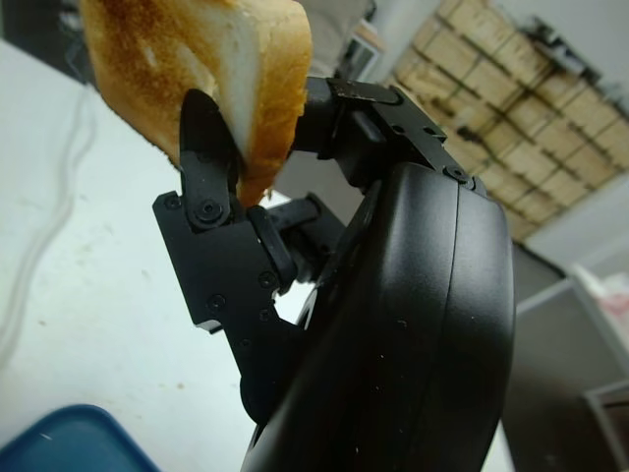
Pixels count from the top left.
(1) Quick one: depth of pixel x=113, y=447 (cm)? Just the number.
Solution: 21.8
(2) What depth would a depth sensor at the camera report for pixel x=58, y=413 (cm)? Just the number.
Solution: 21.2
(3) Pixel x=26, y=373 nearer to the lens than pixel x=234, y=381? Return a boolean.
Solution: true
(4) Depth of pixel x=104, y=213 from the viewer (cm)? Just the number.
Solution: 34.2
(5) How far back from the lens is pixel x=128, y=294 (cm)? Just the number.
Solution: 30.0
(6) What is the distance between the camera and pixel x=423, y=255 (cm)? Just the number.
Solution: 6.3
